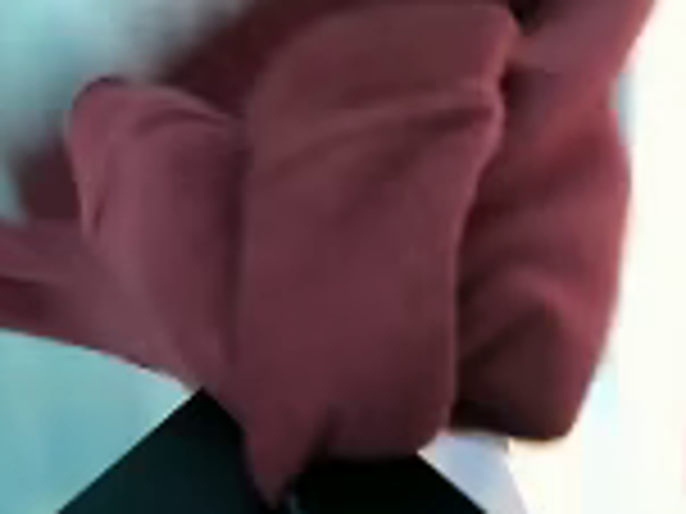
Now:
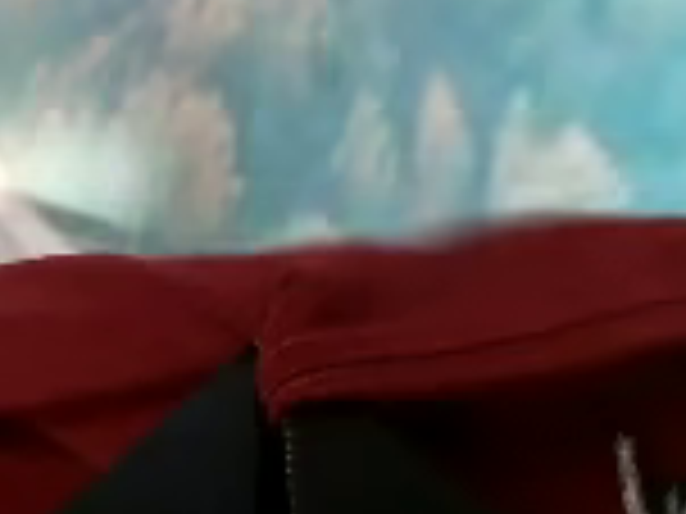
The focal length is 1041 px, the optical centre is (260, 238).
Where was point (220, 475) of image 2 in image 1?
on the gripper
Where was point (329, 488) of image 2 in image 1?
on the gripper
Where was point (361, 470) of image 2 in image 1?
on the gripper
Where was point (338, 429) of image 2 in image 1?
on the gripper
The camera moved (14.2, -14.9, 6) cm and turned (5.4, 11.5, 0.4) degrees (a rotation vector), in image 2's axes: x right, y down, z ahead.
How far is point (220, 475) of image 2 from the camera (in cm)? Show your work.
Same point in image 1: it moves with the camera, so can't triangulate
Depth by eye: about 14.4 cm
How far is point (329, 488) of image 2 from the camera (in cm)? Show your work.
Same point in image 1: it moves with the camera, so can't triangulate
Depth by eye: about 14.1 cm
